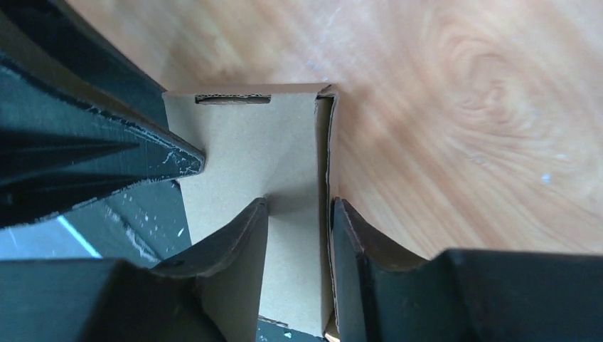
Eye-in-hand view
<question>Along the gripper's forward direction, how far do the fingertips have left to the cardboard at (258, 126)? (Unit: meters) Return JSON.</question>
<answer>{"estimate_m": 0.020}</answer>
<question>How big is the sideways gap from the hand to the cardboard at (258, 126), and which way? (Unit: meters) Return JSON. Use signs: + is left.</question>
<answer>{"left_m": 0.012}</answer>
